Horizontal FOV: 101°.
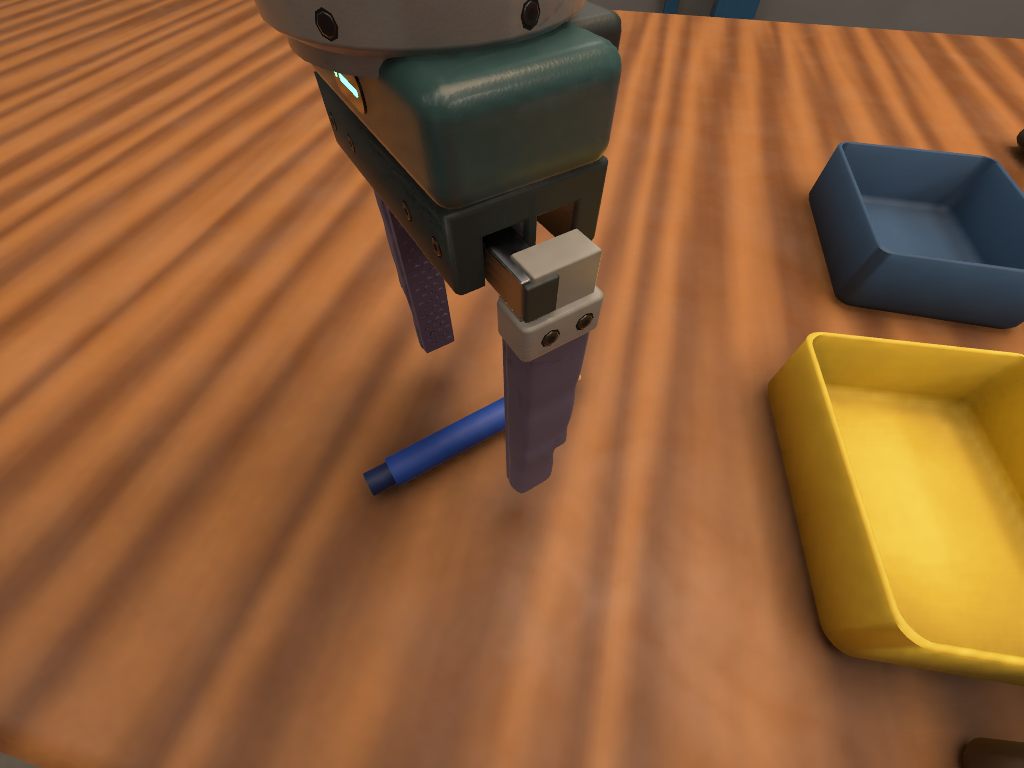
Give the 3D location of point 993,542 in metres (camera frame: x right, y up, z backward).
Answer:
(0.223, -0.074, -0.197)

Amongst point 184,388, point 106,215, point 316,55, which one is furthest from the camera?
point 106,215

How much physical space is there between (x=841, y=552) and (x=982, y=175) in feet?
1.144

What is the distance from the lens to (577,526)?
0.205m

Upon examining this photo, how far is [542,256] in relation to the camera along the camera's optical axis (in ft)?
0.277

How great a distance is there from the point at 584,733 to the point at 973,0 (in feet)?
8.245

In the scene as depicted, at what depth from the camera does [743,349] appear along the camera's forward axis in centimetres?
26.8

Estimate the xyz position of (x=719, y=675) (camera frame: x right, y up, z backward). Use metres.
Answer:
(0.083, -0.117, -0.171)

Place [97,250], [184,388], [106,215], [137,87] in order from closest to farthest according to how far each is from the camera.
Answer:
[184,388], [97,250], [106,215], [137,87]

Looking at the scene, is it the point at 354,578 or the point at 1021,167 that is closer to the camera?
the point at 354,578

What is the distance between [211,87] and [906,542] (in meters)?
0.742

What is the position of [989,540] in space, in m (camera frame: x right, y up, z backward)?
(0.222, -0.073, -0.198)

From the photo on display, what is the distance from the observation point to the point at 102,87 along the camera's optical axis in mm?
497

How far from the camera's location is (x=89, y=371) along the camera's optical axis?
25.9cm

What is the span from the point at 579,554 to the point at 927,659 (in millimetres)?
126

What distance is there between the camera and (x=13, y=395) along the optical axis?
0.249 meters

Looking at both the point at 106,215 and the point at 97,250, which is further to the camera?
the point at 106,215

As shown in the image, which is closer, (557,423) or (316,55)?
(316,55)

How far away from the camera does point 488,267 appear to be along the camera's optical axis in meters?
0.092

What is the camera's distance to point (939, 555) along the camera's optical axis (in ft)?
0.636

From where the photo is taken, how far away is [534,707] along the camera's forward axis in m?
0.165

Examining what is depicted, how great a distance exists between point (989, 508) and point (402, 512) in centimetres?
28.6

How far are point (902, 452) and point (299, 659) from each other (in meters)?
0.306
